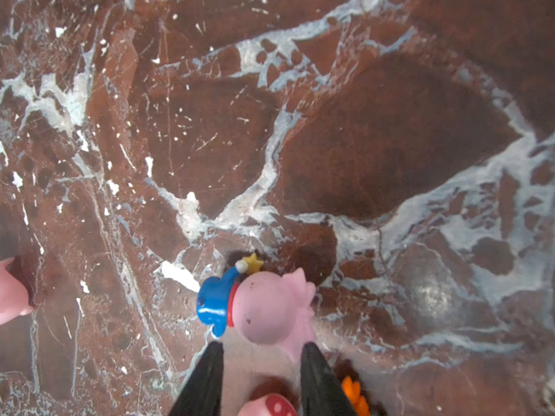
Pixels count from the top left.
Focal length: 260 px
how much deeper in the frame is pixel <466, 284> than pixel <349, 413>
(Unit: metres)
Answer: 0.043
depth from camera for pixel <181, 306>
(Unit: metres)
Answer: 0.145
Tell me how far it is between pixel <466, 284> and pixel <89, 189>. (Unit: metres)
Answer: 0.193
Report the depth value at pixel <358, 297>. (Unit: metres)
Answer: 0.120
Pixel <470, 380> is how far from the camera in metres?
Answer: 0.114
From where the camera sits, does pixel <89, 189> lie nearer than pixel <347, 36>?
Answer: Nope
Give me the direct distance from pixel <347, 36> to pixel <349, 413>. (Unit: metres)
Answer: 0.117
